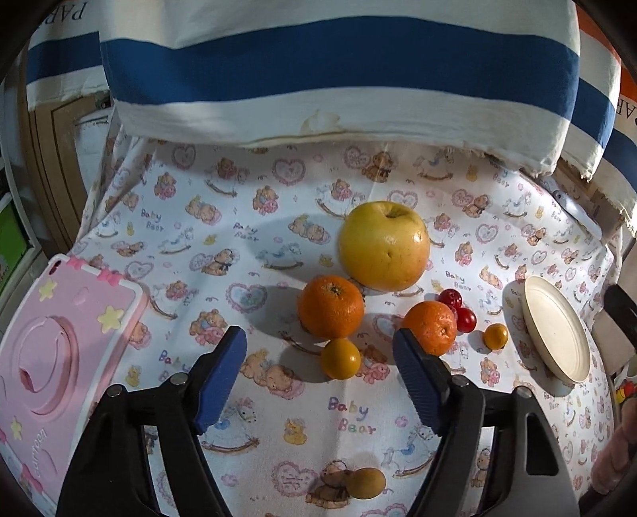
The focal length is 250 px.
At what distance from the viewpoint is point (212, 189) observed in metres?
0.258

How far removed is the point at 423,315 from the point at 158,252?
279 mm

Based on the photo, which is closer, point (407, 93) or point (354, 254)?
point (407, 93)

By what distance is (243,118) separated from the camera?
0.155 m

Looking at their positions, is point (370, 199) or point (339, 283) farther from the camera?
point (370, 199)

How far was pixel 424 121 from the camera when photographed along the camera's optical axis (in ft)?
0.482

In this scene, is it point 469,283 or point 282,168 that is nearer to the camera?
point 282,168

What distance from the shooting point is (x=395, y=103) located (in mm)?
144

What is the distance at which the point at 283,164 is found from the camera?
0.246 metres

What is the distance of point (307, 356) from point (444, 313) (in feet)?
0.369

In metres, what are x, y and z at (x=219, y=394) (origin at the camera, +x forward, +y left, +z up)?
(0.073, 0.034, -0.046)

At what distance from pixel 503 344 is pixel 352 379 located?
0.167 meters

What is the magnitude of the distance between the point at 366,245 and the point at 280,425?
0.150 metres

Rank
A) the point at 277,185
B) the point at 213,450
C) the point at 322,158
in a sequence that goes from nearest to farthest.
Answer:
1. the point at 213,450
2. the point at 322,158
3. the point at 277,185

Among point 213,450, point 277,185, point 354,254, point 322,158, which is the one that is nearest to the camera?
point 213,450

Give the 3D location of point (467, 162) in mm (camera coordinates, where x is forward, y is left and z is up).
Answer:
(211, -163, 112)

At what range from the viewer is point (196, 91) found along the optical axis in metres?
0.134

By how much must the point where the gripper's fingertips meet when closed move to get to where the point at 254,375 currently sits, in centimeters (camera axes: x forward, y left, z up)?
(2.7, 4.5, -4.4)

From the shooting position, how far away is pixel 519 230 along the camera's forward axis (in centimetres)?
25.1

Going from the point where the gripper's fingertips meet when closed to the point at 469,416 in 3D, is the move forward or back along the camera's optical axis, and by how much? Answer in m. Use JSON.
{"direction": "back", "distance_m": 0.078}

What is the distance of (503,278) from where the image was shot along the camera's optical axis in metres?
0.290

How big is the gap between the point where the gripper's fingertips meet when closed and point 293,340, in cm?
6.1

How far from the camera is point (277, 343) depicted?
18.0 cm

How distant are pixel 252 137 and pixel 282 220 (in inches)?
4.86

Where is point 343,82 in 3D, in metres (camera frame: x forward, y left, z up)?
(0.141, -0.019, 0.133)

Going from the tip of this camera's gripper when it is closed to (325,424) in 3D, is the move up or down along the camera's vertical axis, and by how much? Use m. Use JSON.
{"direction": "down", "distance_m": 0.073}

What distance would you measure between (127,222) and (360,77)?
318mm
